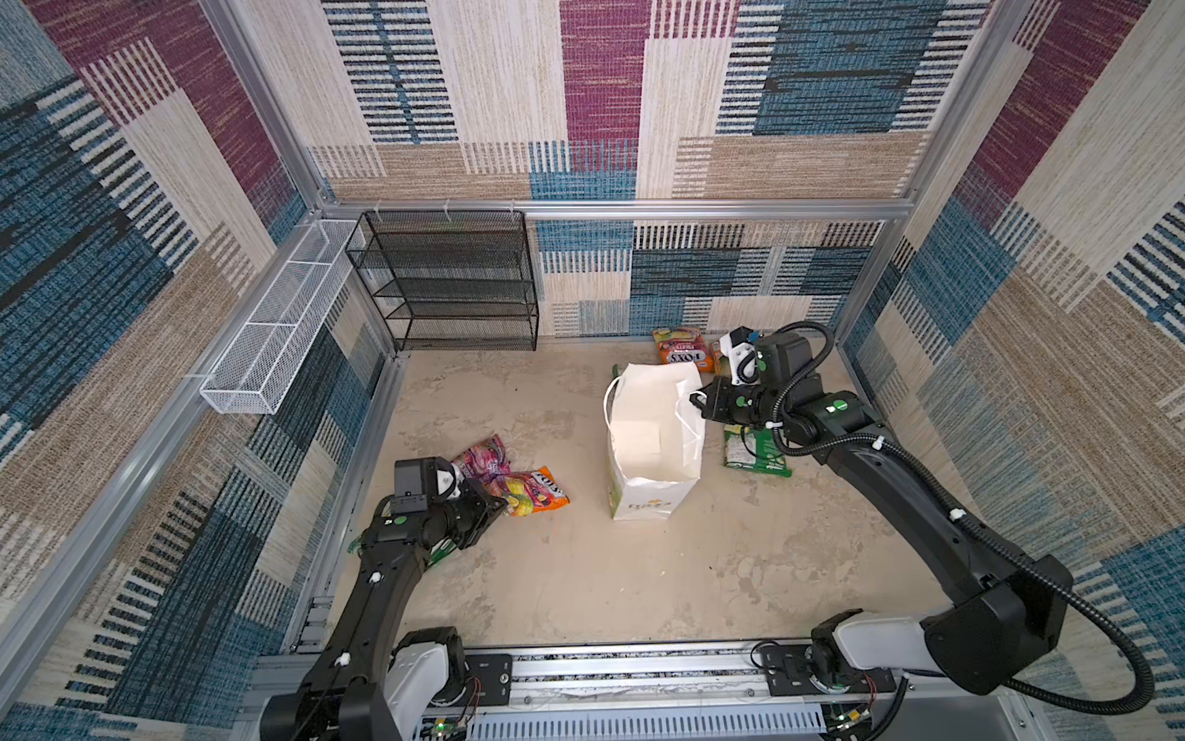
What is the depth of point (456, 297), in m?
1.173
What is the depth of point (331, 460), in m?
0.988
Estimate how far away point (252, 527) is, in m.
0.764
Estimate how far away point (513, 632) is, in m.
0.798
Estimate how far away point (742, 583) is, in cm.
84.9
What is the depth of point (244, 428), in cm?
75.0
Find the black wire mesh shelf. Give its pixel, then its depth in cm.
(444, 282), 113.5 cm
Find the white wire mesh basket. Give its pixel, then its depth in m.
(241, 380), 0.702 m
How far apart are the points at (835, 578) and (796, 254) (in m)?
0.709
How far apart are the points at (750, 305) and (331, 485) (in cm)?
107.7
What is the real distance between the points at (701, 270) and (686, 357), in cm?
21.5
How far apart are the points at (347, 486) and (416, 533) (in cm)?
55.0
